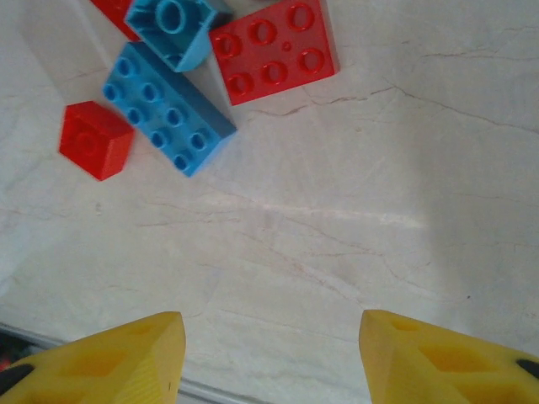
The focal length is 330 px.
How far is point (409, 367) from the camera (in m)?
0.06
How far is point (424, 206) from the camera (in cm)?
16.0
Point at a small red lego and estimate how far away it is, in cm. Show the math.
Location: (95, 139)
Opposite edges: (79, 166), (108, 108)
Span in the image = √((108 - 79)² + (166 - 108)²) = 65 px
Real span ≈ 3.7 cm
Distance = focal length · real span / span in the image = 330 · 3.7 / 65 = 18.8 cm
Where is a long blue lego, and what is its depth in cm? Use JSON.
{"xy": [168, 109], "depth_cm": 15.5}
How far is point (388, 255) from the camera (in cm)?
17.7
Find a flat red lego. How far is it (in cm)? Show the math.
Location: (274, 50)
Opposite edges: (218, 65), (331, 31)
Span in the image = √((331 - 218)² + (65 - 31)²) = 118 px
Real span ≈ 4.8 cm
Distance = focal length · real span / span in the image = 330 · 4.8 / 118 = 13.4 cm
